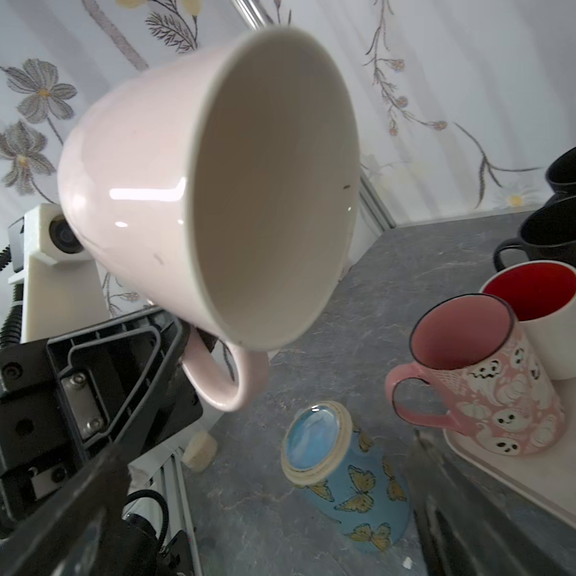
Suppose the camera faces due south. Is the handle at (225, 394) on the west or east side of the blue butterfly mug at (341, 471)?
east
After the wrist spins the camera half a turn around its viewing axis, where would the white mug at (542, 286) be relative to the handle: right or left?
left
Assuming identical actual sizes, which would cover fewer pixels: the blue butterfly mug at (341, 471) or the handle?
the blue butterfly mug
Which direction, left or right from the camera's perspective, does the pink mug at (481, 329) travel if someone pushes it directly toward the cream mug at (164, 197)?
left
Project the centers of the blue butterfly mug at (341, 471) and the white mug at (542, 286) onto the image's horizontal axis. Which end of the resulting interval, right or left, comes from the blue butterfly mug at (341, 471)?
left
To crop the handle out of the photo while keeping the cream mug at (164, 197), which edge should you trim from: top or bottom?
bottom
